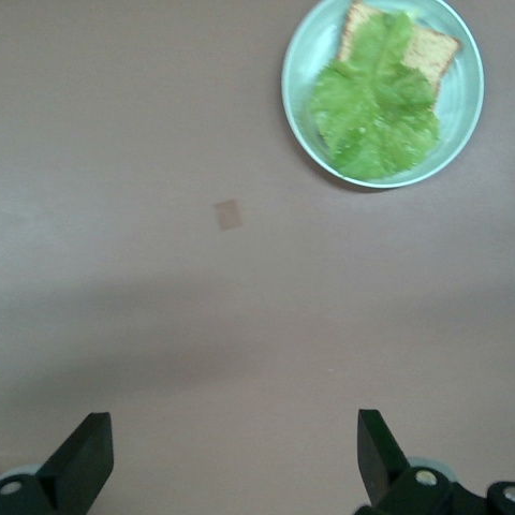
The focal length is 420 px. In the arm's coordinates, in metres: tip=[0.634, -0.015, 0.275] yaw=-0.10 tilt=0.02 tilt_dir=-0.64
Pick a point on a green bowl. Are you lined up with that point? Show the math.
Green bowl: pixel (313, 47)
Spot straight below the gripper: (249, 294)
Gap right in the picture: about 0.069 m
Gap up in the picture: about 0.249 m
Picture right, in the arm's axes = (cos(yaw), sin(yaw)) = (cos(-0.10), sin(-0.10)) = (0.995, -0.100)
Picture up, in the arm's axes = (-sin(yaw), cos(yaw)) = (0.100, 0.995)
Move = gap right * picture right + gap up * picture up = 0.069 * (0.995, -0.100) + 0.249 * (0.100, 0.995) = (0.094, 0.241) m
New position = tip + move = (0.634, -0.015) + (0.094, 0.241) = (0.728, 0.226) m
Distance to move = sqrt(0.094^2 + 0.241^2) = 0.259 m
Lined up (within 0.02 m)? 0.259 >= 0.02, so no
